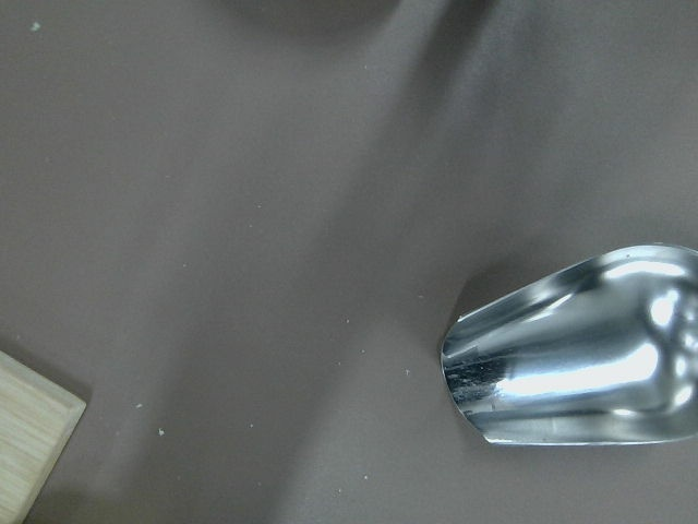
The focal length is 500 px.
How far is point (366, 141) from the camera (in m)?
0.29
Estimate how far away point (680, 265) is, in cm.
24.9
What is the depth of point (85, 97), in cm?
29.2
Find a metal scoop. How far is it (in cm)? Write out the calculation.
Position in the image: (582, 357)
Opposite edges: (569, 268), (569, 444)
Size in the image = 444 - 268 = 176 px
Physical size ≈ 9.0 cm
Depth = focal length * physical size / size in the image = 500 * 9.0 / 176 = 25.6 cm
